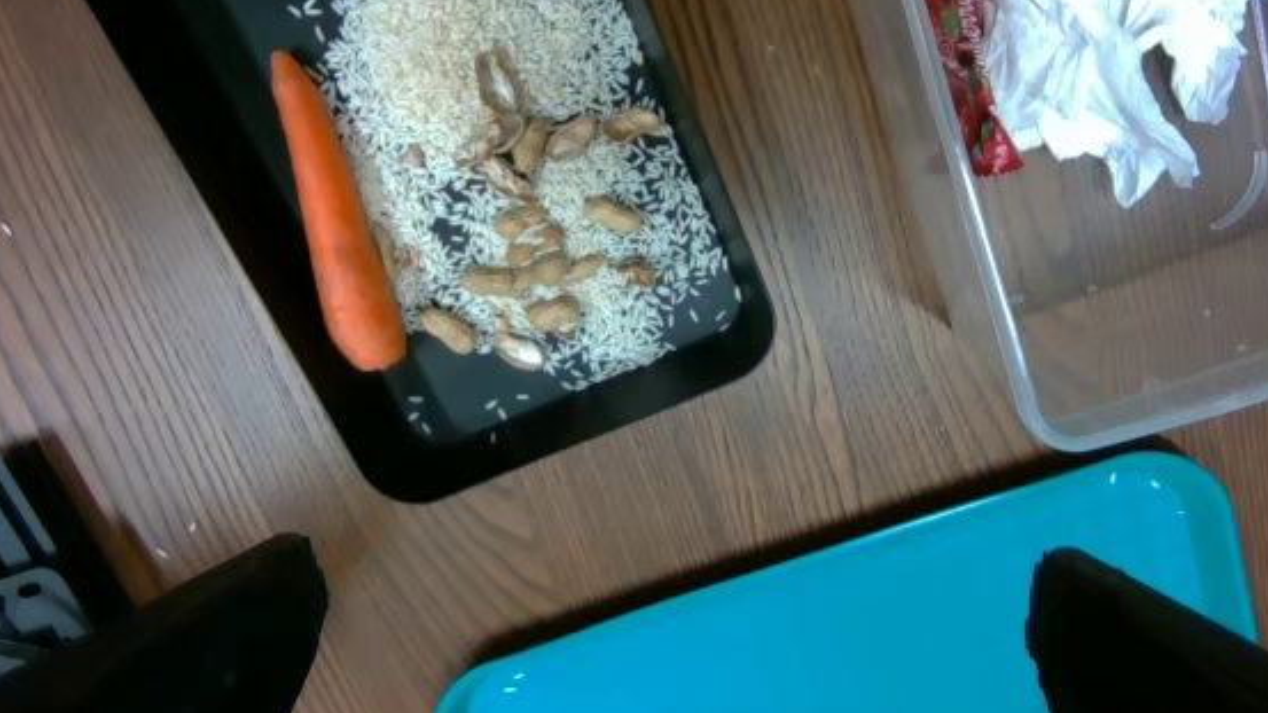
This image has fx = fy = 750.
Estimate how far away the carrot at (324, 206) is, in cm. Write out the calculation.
Real size: about 13.3 cm
Edge pixels: (272, 57), (380, 367)
Size in pixels = sqrt((380 - 272)^2 + (367 - 57)^2) = 328 px
Depth = focal length * real size / size in pixels = 750 * 13.3 / 328 = 30.4 cm
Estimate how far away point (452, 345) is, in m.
0.335
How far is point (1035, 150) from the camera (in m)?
0.327
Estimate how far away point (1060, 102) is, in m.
0.288
